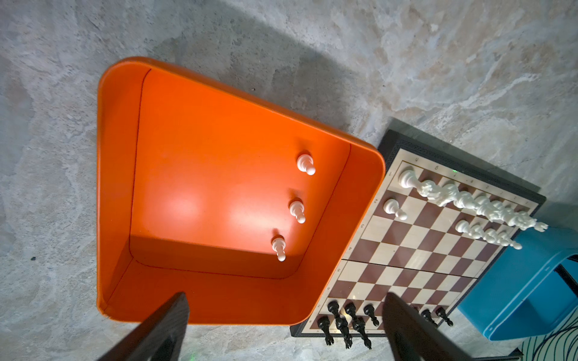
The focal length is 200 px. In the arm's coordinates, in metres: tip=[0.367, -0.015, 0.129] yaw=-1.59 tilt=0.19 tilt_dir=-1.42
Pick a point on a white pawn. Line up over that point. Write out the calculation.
White pawn: at (392, 208)
Where the gripper would land: (260, 187)
Gap right in the picture ≈ 0.138 m
Gap up in the picture ≈ -0.025 m
Picture right, in the arm's axes = (cos(yaw), sin(yaw)) = (cos(-1.59), sin(-1.59)) = (-0.019, -1.000)
Picture up, in the arm's axes = (-sin(yaw), cos(yaw)) = (1.000, -0.019)
Move = gap right · picture right + gap up · picture up = 0.138 · (-0.019, -1.000) + (-0.025) · (1.000, -0.019) = (-0.028, -0.138) m
Target = tip + move = (0.367, -0.015) + (-0.028, -0.138) = (0.339, -0.153) m
Distance to move = √((-0.028)² + (-0.138)²) = 0.141 m
Lined up already (within 0.02 m)? 0.141 ≥ 0.02, so no
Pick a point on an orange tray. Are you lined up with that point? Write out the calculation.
Orange tray: at (201, 179)
Where the gripper would land: (260, 187)
Gap right in the picture ≈ -0.052 m
Gap up in the picture ≈ 0.012 m
Picture right, in the arm's axes = (cos(yaw), sin(yaw)) = (cos(-1.59), sin(-1.59)) = (-0.019, -1.000)
Picture up, in the arm's axes = (-sin(yaw), cos(yaw)) = (1.000, -0.019)
Move = gap right · picture right + gap up · picture up = -0.052 · (-0.019, -1.000) + 0.012 · (1.000, -0.019) = (0.013, 0.052) m
Target = tip + move = (0.367, -0.015) + (0.013, 0.052) = (0.380, 0.037) m
Distance to move = √(0.013² + 0.052²) = 0.054 m
Lined up (within 0.02 m)? 0.054 ≥ 0.02, so no
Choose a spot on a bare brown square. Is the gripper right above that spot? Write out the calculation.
Bare brown square: at (398, 229)
Where the gripper would land: (260, 187)
Gap right in the picture ≈ 0.163 m
Gap up in the picture ≈ -0.062 m
Picture right, in the arm's axes = (cos(yaw), sin(yaw)) = (cos(-1.59), sin(-1.59)) = (-0.019, -1.000)
Picture up, in the arm's axes = (-sin(yaw), cos(yaw)) = (1.000, -0.019)
Move = gap right · picture right + gap up · picture up = 0.163 · (-0.019, -1.000) + (-0.062) · (1.000, -0.019) = (-0.065, -0.162) m
Target = tip + move = (0.367, -0.015) + (-0.065, -0.162) = (0.302, -0.177) m
Distance to move = √((-0.065)² + (-0.162)²) = 0.175 m
Lined up (within 0.02 m)? 0.175 ≥ 0.02, so no
